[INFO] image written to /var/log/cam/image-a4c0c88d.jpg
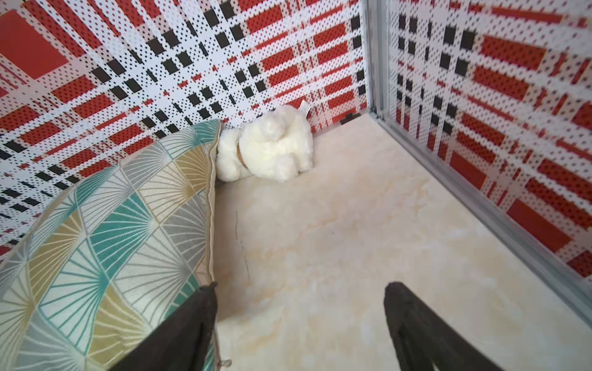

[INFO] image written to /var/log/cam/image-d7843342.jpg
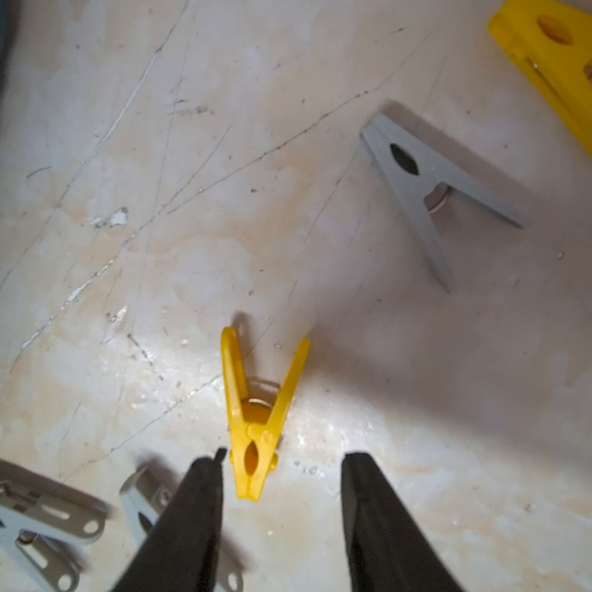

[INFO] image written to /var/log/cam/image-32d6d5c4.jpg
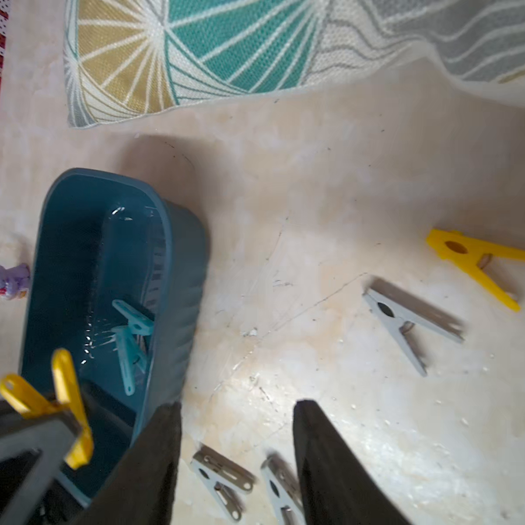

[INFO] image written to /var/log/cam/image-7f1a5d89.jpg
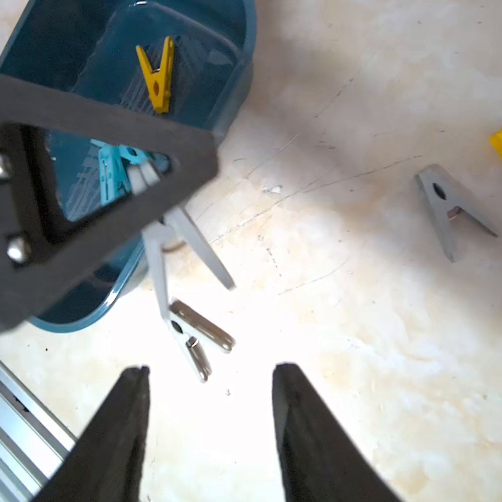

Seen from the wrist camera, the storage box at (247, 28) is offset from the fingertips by 0.018m to the right.
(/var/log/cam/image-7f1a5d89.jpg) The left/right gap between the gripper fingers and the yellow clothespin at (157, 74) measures 0.044m to the left.
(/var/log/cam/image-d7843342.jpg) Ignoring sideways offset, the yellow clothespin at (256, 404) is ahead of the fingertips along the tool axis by 0.040m.
